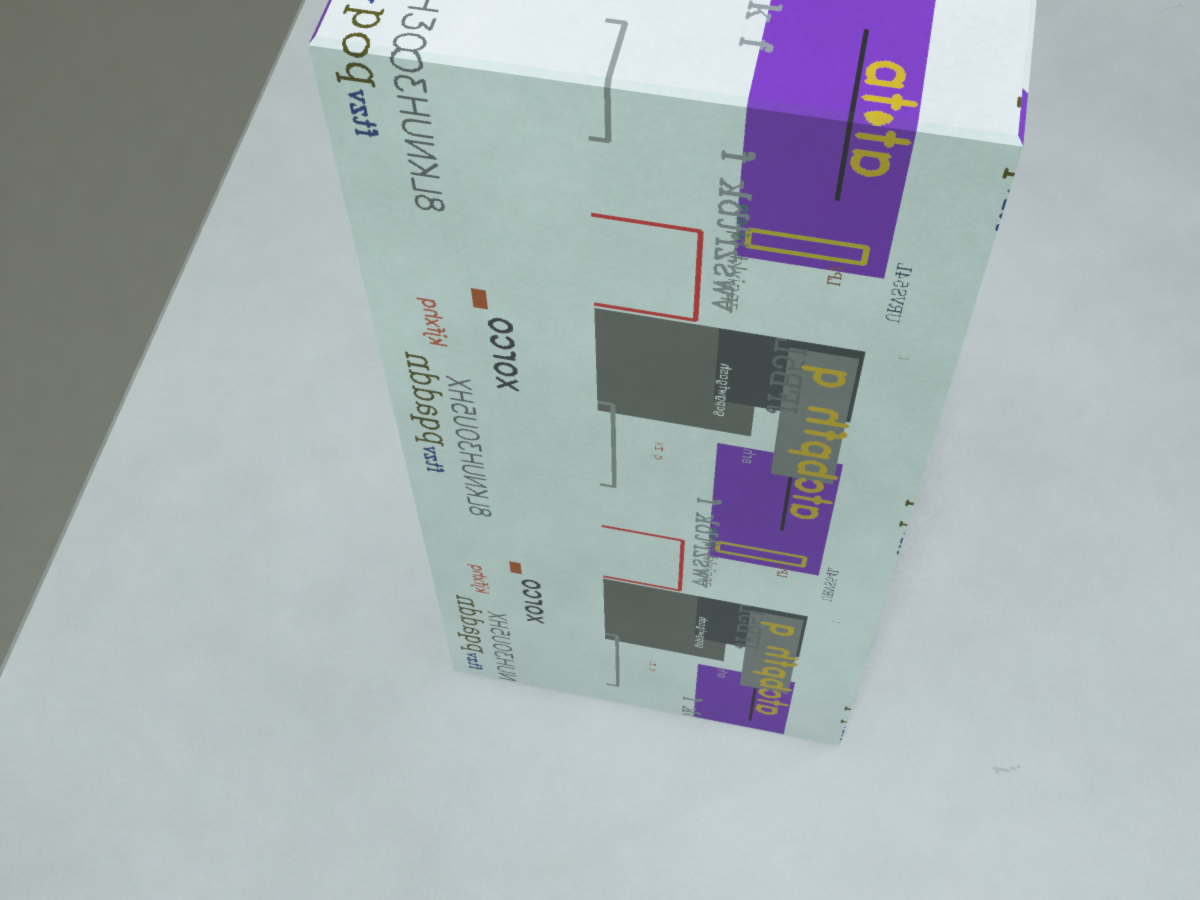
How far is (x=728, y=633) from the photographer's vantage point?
11.13 inches

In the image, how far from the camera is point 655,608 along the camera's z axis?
0.281m

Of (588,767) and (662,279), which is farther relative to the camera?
(588,767)

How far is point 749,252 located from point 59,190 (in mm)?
1592

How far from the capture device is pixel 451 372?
0.753ft

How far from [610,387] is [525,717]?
0.118 m

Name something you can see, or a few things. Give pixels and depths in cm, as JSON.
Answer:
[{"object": "box", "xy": [672, 317], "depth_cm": 20.7}]

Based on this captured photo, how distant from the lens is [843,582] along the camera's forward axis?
10.13 inches

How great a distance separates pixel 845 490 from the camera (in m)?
0.233

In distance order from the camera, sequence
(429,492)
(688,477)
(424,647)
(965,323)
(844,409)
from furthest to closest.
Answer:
(424,647), (429,492), (688,477), (844,409), (965,323)

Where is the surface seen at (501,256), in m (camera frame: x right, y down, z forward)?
(-0.013, -0.026, 0.204)

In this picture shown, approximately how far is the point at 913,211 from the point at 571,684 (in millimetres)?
165

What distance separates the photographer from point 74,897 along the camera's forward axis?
0.301 m

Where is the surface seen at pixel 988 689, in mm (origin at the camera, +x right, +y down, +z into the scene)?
(82, 51, 322)

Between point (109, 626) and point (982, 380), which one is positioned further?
point (982, 380)

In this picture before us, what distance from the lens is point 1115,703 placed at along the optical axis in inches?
12.58

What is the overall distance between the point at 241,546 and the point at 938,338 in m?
0.196

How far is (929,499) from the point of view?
0.347 meters
